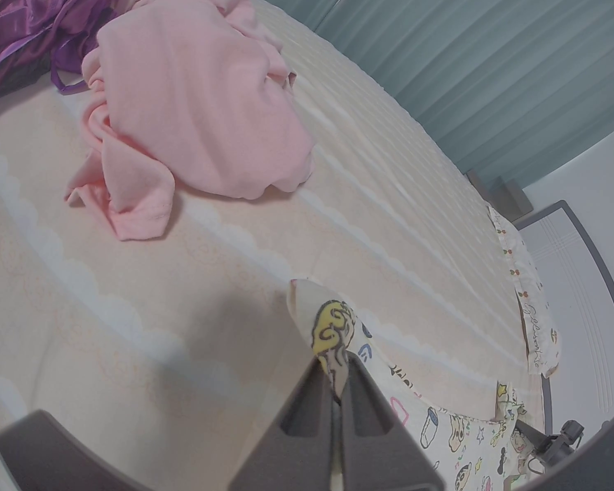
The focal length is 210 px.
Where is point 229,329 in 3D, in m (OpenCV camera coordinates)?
(-0.043, 0.046, 0.111)

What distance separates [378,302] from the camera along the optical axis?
0.18m

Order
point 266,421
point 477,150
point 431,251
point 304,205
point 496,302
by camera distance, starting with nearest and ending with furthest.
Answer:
point 266,421
point 304,205
point 431,251
point 496,302
point 477,150

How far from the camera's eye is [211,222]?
5.22 inches

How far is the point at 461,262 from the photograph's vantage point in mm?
327

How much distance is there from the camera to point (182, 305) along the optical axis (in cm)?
10.4

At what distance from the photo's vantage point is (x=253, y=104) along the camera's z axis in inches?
4.40

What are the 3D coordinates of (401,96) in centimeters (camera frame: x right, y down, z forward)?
(48.7, -80.8, 92.7)

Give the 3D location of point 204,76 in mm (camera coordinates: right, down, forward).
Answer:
(-59, -90, 92)

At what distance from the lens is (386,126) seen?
441 mm

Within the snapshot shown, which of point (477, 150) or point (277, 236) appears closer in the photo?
point (277, 236)

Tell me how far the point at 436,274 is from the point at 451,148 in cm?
123.7

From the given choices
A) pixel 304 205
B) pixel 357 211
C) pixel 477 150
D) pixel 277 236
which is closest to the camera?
pixel 277 236

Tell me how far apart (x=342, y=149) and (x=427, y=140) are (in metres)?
0.66

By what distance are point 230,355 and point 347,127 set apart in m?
0.33

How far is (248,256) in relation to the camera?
0.14m

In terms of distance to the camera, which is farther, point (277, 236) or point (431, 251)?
point (431, 251)

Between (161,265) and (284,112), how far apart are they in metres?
0.12

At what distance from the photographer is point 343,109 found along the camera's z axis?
0.34m

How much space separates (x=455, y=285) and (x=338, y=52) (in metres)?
0.91

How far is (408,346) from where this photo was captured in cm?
17.0

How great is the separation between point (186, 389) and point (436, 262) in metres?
0.31

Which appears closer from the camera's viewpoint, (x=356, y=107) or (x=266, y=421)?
(x=266, y=421)
